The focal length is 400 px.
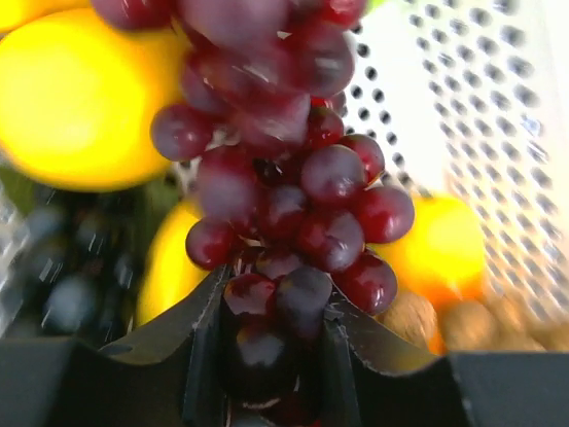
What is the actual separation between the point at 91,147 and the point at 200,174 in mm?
45

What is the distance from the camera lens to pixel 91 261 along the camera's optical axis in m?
0.156

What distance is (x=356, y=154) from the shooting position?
12.6cm

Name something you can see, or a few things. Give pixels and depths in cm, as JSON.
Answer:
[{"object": "lemon", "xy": [71, 99], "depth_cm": 13.6}]

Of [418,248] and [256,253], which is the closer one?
[256,253]

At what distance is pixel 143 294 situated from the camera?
0.174 meters

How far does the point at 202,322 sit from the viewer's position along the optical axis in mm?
91

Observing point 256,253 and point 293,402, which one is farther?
point 256,253

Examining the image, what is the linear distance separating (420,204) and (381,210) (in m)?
0.069

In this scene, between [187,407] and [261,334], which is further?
[261,334]

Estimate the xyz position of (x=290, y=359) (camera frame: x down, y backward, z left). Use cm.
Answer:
(3.6, -9.7, -0.2)

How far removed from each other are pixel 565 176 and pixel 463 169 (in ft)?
0.175

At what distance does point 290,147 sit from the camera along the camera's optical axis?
120mm

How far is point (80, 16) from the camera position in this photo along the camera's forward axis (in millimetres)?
139

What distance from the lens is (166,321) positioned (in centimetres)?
9.1

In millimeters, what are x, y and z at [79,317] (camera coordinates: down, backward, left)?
(38, -143, 74)

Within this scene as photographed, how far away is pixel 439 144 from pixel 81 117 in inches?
6.67

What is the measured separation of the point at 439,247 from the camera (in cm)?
17.9
